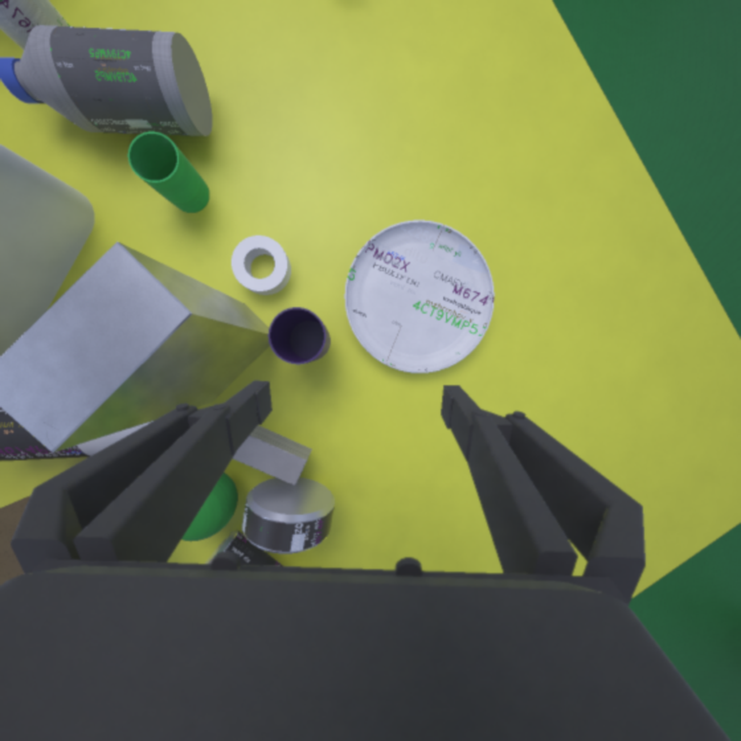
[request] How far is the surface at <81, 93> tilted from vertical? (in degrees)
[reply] 39
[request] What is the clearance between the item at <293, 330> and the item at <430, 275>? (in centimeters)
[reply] 2.4
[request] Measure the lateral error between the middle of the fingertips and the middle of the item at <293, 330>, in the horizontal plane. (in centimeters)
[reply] 6.5
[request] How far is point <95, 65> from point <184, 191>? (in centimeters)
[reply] 10.1
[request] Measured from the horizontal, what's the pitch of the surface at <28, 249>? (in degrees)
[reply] 90
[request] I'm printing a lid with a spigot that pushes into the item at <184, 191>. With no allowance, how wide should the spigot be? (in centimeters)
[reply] 4.0
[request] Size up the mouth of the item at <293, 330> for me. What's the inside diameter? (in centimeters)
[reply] 4.7
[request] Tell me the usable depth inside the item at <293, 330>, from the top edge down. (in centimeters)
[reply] 6.9
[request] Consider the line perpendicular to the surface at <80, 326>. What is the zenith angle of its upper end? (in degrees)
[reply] 0
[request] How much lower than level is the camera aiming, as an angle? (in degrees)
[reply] 86
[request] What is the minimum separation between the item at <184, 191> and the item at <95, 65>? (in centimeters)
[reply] 2.2
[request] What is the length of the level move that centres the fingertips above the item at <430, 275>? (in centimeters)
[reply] 11.2
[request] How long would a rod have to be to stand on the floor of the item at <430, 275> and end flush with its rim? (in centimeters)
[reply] 1.1
